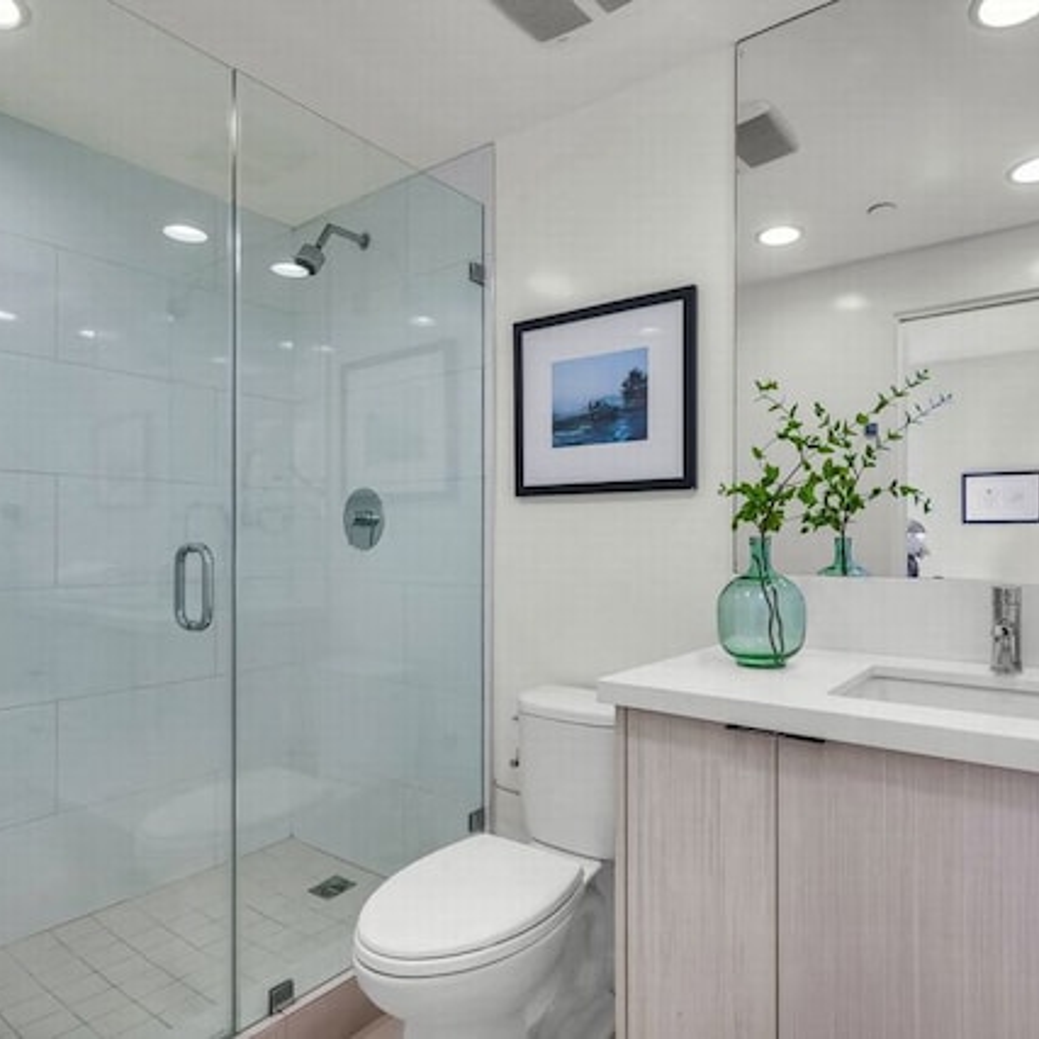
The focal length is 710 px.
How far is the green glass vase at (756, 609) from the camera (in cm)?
140.5
